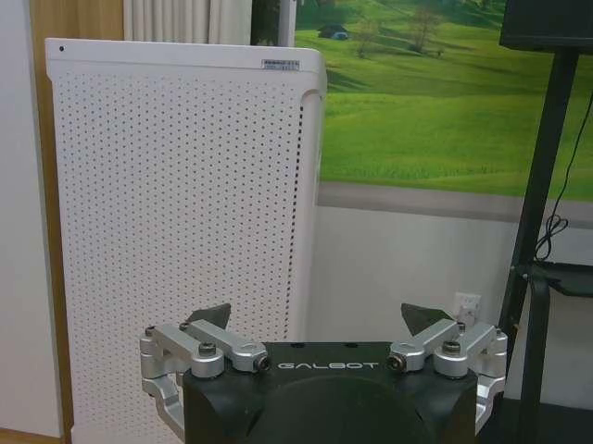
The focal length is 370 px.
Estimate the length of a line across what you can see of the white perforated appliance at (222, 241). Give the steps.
Physical span: about 56.2 cm
Edges: (62, 241), (310, 241)
Apparent span = 310 - 62 = 248 px
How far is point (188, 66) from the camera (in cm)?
69.7
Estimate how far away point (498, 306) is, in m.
1.231
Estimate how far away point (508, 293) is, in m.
1.094
